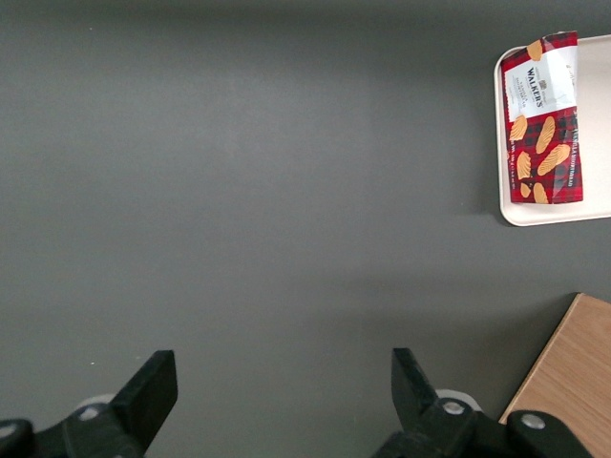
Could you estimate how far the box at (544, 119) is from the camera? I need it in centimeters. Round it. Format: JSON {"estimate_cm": 49}
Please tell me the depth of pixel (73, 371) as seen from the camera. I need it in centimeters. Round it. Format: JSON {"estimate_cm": 64}
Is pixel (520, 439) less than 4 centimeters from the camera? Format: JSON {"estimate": false}
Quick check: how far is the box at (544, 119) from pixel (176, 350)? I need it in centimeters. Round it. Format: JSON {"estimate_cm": 66}
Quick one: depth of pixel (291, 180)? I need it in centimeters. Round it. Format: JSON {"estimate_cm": 59}
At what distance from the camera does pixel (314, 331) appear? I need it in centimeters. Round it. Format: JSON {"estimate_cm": 62}
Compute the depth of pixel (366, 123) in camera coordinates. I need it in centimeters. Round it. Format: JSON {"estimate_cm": 57}
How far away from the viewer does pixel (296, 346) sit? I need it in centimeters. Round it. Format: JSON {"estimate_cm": 62}
